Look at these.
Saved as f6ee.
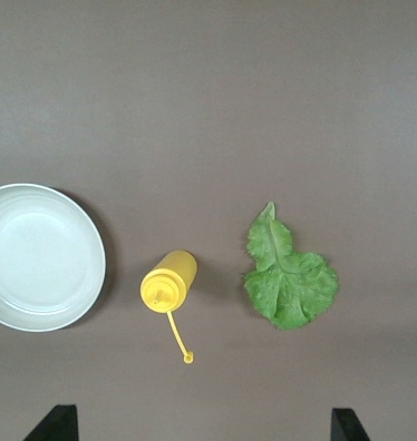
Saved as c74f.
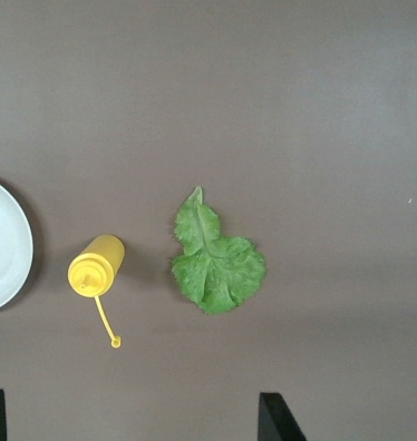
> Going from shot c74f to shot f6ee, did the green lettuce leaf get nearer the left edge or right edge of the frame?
right edge
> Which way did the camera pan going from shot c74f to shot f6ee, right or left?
left
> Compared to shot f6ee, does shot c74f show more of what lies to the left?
no
